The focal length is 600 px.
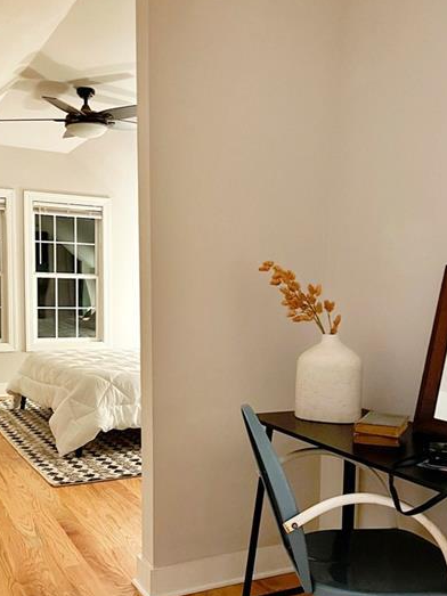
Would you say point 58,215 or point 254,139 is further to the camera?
point 58,215

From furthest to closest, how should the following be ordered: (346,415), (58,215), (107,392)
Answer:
(58,215) → (107,392) → (346,415)

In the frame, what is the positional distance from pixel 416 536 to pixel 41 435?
3.56 m

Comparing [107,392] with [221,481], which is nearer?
[221,481]

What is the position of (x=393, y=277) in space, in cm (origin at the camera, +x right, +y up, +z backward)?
(65, 7, -238)

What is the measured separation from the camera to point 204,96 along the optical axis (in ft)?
7.88

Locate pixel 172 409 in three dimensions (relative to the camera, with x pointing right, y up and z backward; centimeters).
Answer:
(-20, -44, -234)

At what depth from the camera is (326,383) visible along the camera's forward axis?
218 cm

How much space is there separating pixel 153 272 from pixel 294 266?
0.65 metres

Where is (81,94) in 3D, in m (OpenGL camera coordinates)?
(-1.12, 1.60, -4.86)

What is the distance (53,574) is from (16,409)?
3.60 meters

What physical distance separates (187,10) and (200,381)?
1.40 m

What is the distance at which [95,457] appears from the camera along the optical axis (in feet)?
13.8

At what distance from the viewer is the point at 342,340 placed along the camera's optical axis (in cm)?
265

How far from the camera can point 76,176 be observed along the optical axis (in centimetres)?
711

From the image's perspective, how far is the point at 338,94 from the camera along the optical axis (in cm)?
270

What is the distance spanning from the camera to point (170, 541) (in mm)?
2314

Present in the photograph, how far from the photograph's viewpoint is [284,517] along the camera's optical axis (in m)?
1.63

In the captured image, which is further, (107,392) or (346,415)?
(107,392)

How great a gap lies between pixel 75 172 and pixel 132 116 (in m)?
2.39

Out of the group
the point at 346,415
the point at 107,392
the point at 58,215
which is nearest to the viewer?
the point at 346,415

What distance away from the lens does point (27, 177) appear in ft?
22.4

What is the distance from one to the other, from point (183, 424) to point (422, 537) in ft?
3.12
